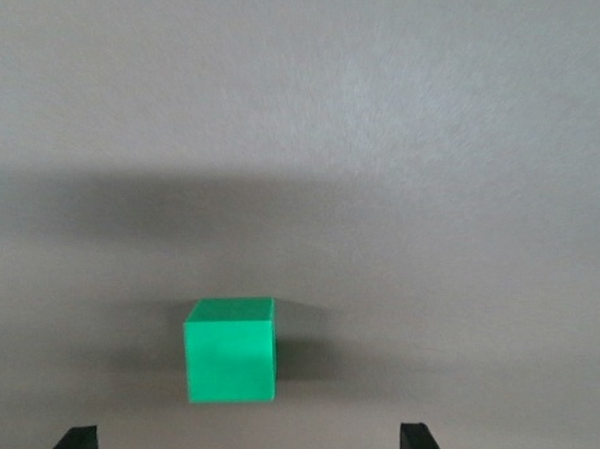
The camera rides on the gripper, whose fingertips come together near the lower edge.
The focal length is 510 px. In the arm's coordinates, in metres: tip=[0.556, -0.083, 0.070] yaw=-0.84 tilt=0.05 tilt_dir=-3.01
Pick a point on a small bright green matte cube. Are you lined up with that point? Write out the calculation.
Small bright green matte cube: at (229, 332)
Where the gripper would land: (258, 381)
Error right in the picture ≈ -0.011 m
Error up in the picture ≈ 0.021 m
Picture right, in the arm's axes = (cos(yaw), sin(yaw)) = (cos(-0.84), sin(-0.84)) = (0.667, -0.745)
Picture up, in the arm's axes = (-sin(yaw), cos(yaw)) = (0.745, 0.667)
Move = error right × picture right + error up × picture up = -0.011 × (0.667, -0.745) + 0.021 × (0.745, 0.667) = (0.008, 0.022) m
New position = tip + move = (0.556, -0.083) + (0.008, 0.022) = (0.564, -0.061) m
Distance to move = √(0.008² + 0.022²) = 0.023 m
Lined up (within 0.02 m)? 0.023 ≥ 0.02, so no
